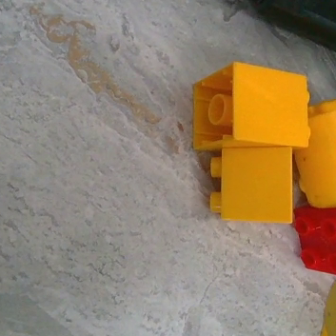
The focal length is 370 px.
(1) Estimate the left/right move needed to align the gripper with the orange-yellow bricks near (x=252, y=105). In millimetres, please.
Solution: Right 45 millimetres
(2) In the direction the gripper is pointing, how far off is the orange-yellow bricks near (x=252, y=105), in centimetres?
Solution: Approx. 7.5 centimetres
